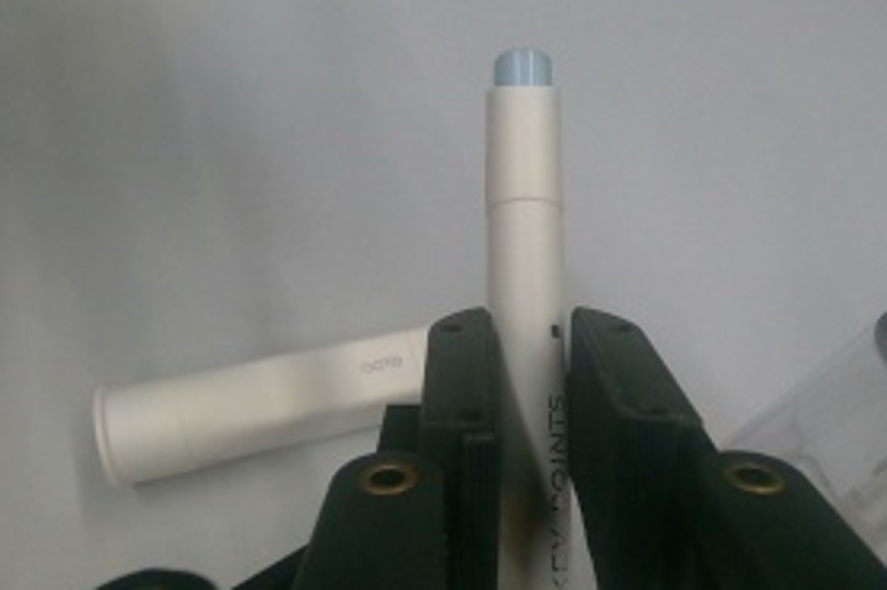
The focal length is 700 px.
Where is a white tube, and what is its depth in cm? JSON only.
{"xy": [180, 425], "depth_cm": 16.3}
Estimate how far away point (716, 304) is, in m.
0.229
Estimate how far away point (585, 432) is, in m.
0.085
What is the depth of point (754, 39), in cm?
30.0
